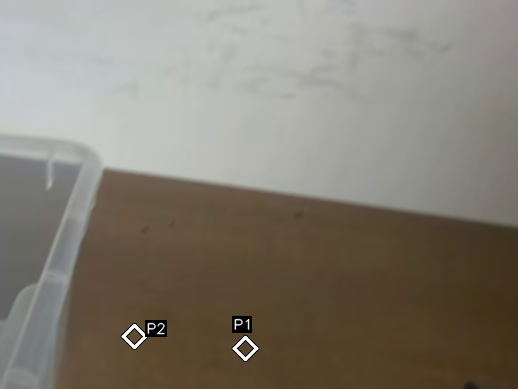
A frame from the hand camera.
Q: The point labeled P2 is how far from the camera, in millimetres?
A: 366mm
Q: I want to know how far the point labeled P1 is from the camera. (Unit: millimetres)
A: 381mm
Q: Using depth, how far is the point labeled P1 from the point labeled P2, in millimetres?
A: 81mm
